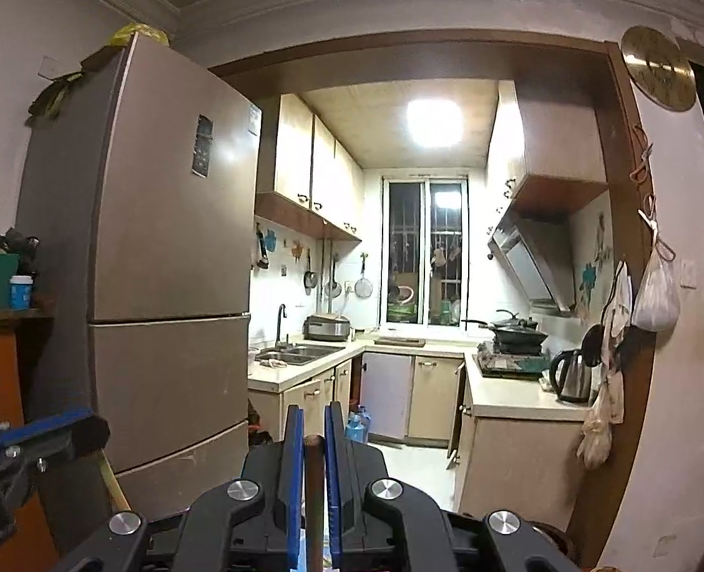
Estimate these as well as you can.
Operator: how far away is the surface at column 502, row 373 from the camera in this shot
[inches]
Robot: From the lens, the surface at column 502, row 373 is about 73.5 in away.
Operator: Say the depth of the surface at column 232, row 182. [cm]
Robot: The distance between the lens and the surface at column 232, row 182 is 105.9 cm.
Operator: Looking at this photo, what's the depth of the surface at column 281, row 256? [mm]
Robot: The distance between the lens and the surface at column 281, row 256 is 2768 mm.
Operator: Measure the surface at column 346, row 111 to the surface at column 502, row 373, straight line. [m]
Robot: The estimated distance from the surface at column 502, row 373 to the surface at column 346, row 111 is 1.796 m.
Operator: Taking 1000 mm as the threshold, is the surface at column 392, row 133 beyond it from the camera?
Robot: Yep
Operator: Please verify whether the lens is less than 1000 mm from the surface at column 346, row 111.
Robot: Nope
